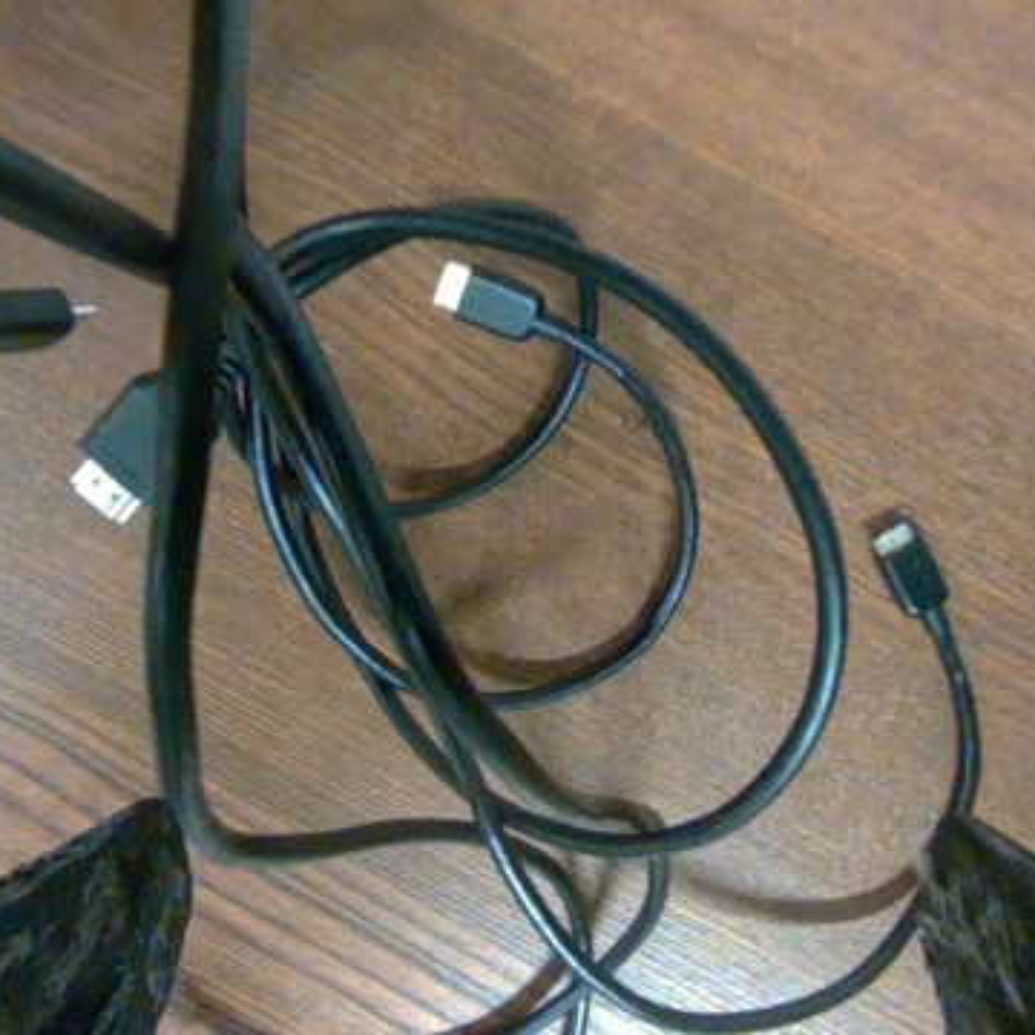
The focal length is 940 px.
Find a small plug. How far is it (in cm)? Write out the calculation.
Location: (487, 300)
Edge pixels: (440, 285), (538, 318)
Span in the image = √((538 − 440)² + (318 − 285)²) = 103 px
True span ≈ 3.2 cm
Depth = focal length × true span / span in the image = 940 × 3.2 / 103 = 29.2 cm
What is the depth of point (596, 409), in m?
0.28
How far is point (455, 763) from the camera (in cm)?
26.2
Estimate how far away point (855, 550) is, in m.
0.29
